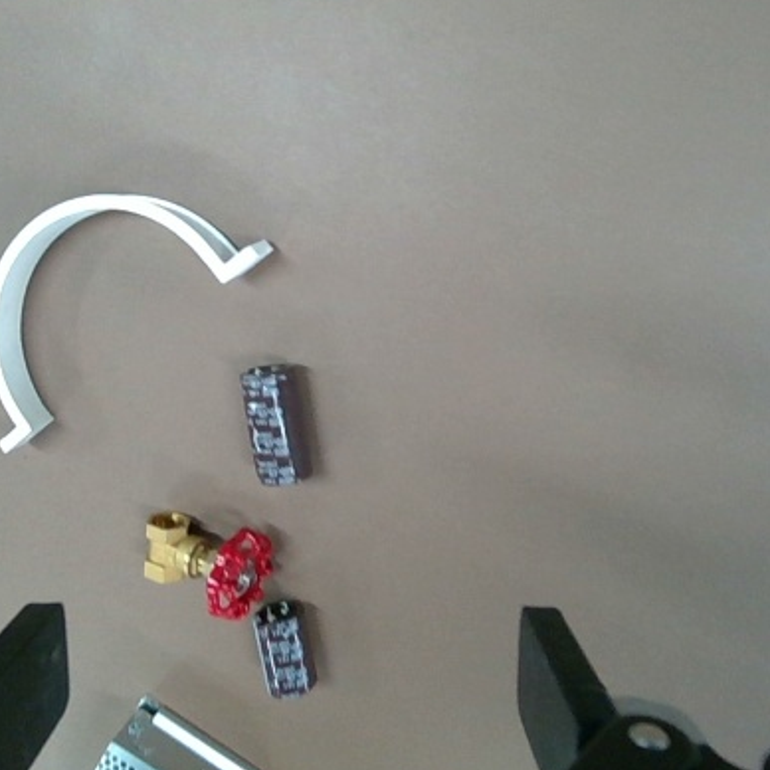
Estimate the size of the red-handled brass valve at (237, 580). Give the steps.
Actual size ≈ 4.8 cm
Edge pixels: (224, 617), (255, 531)
Apparent size = sqrt((255 - 224)^2 + (617 - 531)^2) = 91 px
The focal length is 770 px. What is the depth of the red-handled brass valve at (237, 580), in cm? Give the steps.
Depth = focal length * actual size / apparent size = 770 * 4.8 / 91 = 40.6 cm
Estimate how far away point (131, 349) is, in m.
0.442
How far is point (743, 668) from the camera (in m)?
0.401
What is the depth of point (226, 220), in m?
0.415
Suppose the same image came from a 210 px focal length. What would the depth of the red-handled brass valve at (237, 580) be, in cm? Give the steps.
Depth = focal length * actual size / apparent size = 210 * 4.8 / 91 = 11.1 cm
